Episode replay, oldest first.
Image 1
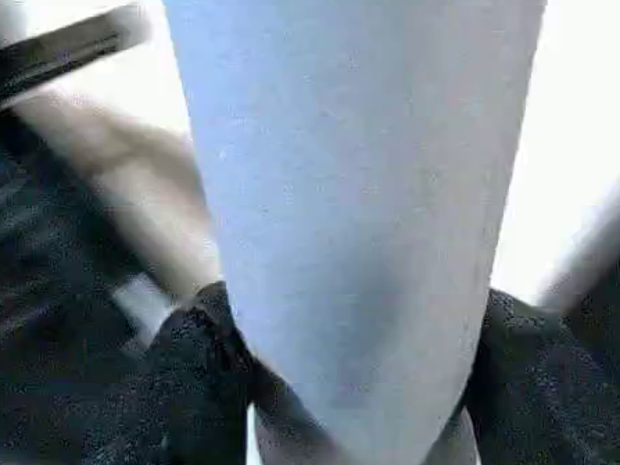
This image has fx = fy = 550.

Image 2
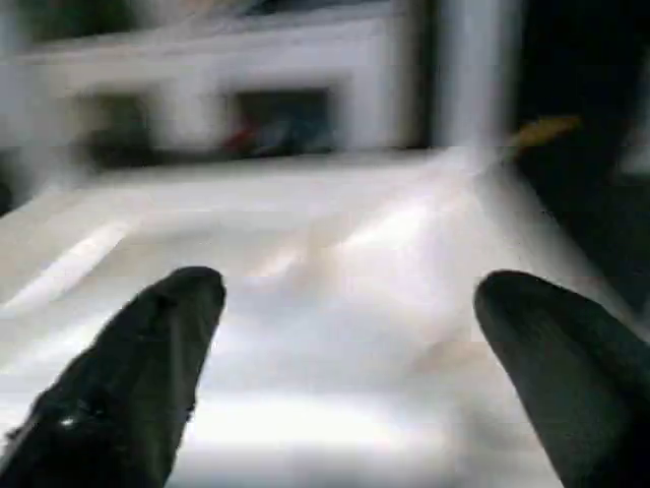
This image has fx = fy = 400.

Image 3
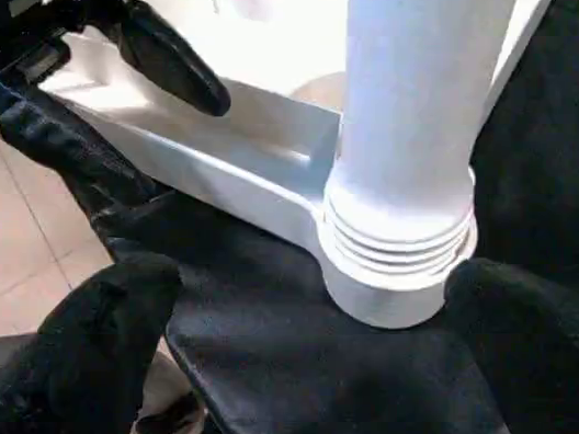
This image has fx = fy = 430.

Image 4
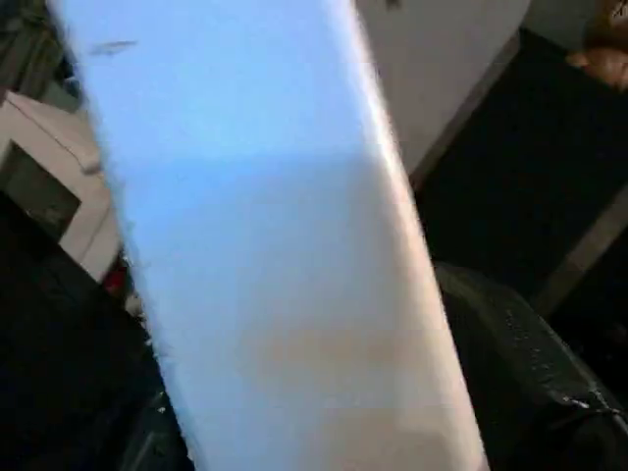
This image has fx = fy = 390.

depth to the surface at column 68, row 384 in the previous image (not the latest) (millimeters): 63
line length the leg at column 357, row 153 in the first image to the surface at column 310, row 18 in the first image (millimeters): 14
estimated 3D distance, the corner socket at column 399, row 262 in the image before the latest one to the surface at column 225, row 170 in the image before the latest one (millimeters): 84
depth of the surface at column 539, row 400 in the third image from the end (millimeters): 78
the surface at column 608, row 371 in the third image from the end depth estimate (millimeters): 62
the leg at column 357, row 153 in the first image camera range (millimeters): 58
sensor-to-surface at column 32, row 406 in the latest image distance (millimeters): 453
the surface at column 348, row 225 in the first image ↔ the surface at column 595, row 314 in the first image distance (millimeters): 152
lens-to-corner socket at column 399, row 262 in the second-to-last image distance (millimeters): 144
